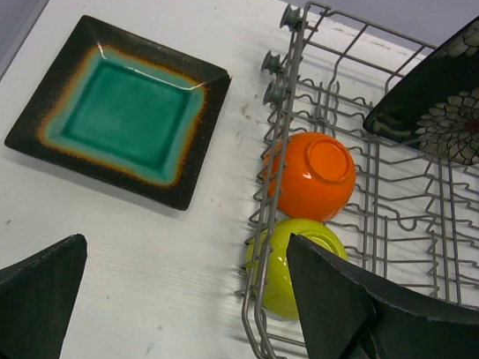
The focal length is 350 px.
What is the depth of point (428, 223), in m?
0.462
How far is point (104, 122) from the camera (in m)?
0.405
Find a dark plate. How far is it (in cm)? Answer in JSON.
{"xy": [123, 111], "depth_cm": 41.6}
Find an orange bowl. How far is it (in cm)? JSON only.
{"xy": [318, 171], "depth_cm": 38.2}
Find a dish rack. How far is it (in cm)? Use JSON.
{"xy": [407, 224], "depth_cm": 45.5}
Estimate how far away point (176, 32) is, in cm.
49.3
